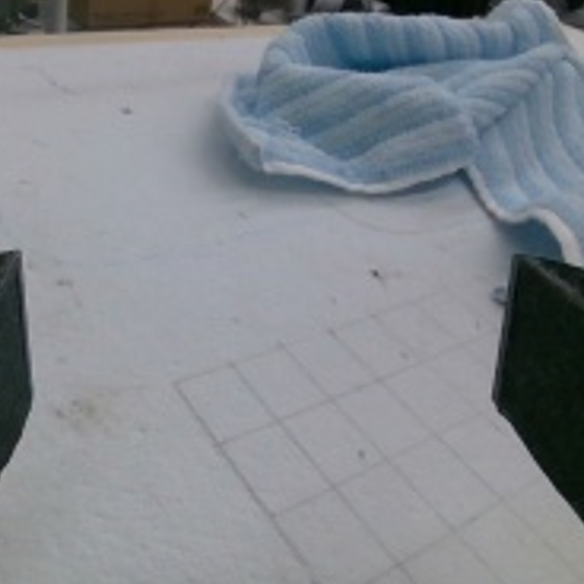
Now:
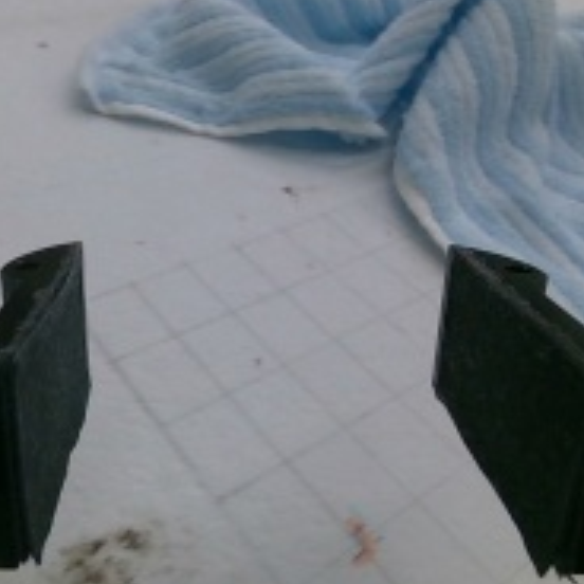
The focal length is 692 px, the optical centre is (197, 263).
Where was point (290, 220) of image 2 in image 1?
[380, 306]
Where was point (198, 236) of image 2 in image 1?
[292, 317]
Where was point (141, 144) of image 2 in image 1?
[229, 218]
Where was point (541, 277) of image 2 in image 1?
on the gripper
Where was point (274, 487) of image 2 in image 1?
out of view
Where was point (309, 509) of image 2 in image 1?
out of view
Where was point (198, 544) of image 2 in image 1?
out of view
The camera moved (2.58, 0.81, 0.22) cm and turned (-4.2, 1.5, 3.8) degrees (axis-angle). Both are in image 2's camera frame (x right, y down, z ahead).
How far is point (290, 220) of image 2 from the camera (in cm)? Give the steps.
Same point in image 1: (380, 306)
Lens distortion: small
Corrected for the turn = (380, 306) rotated by (4.2, -1.5, -3.8) degrees = (361, 244)
Parallax in x = 361 - 290 = 71 px
Pixels from centre = 361 - 197 = 164 px
Depth = (focal length × move right - pixels from centre × move ahead) / parallax = (692 × 2.58 - 164 × 0.22) / 71 = (1785.36 - 36.08) / 71 = 1749.28 / 71 = 24.6 cm
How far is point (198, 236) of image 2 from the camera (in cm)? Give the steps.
Same point in image 1: (292, 317)
Lens distortion: small
Corrected for the turn = (292, 317) rotated by (4.2, -1.5, -3.8) degrees = (275, 260)
Parallax in x = 275 - 198 = 77 px
Pixels from centre = 275 - 197 = 78 px
Depth = (focal length × move right - pixels from centre × move ahead) / parallax = (692 × 2.58 - 78 × 0.22) / 77 = (1785.36 - 17.16) / 77 = 1768.2 / 77 = 23.0 cm
